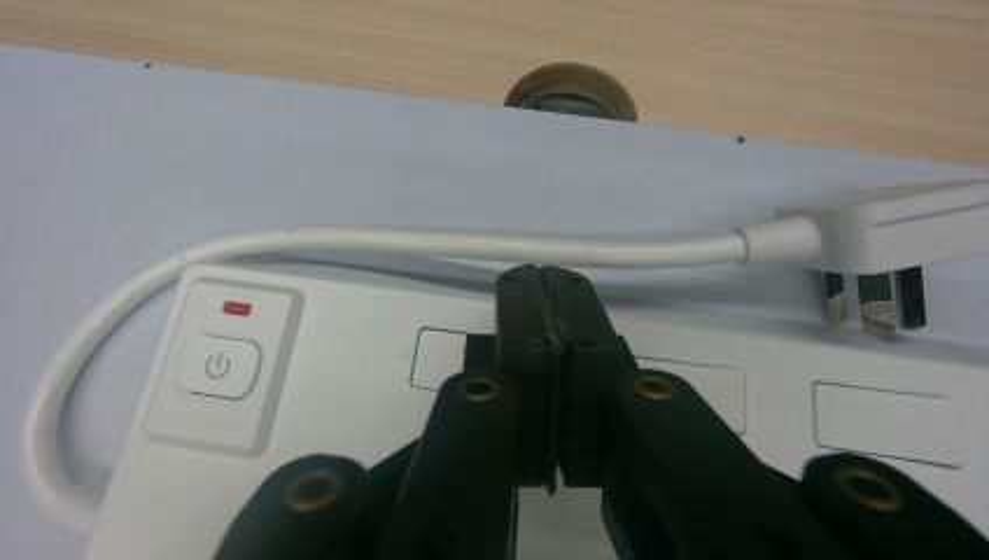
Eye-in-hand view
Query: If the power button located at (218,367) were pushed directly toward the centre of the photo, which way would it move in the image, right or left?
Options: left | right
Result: right
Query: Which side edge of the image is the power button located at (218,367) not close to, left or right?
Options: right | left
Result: right
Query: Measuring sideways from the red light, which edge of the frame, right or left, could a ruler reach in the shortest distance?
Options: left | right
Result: left
